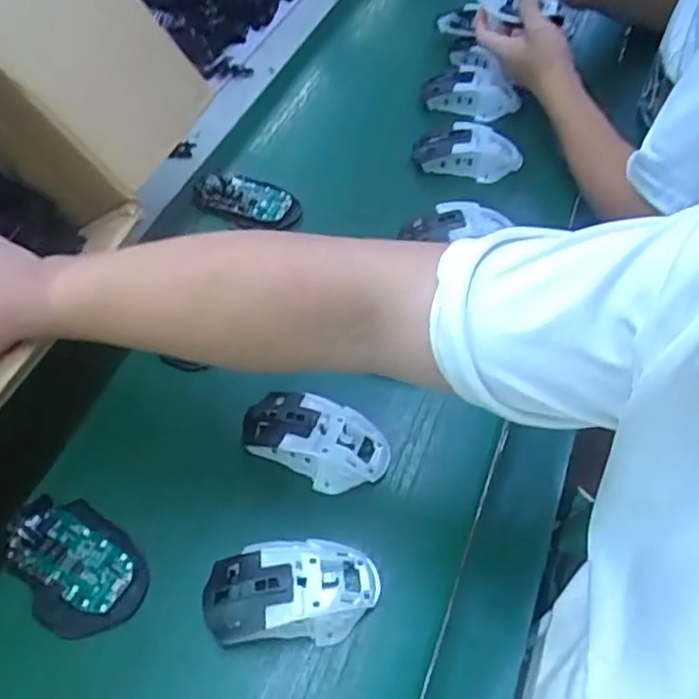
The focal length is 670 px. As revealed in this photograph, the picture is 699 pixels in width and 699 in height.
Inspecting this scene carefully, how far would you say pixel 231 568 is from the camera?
465 mm

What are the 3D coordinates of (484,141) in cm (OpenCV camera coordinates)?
(14.3, -21.9, 70.7)

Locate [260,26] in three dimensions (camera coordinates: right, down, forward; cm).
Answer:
(-12.1, -43.8, 90.9)

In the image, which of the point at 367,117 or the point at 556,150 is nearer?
the point at 556,150

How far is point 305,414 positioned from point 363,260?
177mm

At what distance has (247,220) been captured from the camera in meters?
0.687

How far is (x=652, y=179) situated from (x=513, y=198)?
0.495 ft

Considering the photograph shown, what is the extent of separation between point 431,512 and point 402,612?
0.081 meters

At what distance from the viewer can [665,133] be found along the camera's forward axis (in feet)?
1.789

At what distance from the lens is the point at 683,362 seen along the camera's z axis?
11.19 inches

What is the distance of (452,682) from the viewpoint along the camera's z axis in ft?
1.415

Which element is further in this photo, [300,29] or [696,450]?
[300,29]

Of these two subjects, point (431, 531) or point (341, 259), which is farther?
point (431, 531)

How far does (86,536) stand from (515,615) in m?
0.312

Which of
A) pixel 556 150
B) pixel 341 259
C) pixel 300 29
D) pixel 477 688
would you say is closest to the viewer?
pixel 341 259

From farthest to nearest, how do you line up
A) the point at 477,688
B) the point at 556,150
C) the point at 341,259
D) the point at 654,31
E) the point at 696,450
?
the point at 654,31 > the point at 556,150 > the point at 477,688 > the point at 341,259 > the point at 696,450

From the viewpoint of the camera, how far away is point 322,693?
433mm

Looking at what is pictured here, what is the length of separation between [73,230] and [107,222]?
6.2cm

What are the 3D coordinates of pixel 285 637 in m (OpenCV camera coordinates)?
(-0.043, 0.193, 0.450)

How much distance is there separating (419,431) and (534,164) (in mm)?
342

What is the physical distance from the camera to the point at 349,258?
0.380 meters

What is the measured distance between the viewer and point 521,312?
0.323 meters

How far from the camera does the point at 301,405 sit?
524 mm
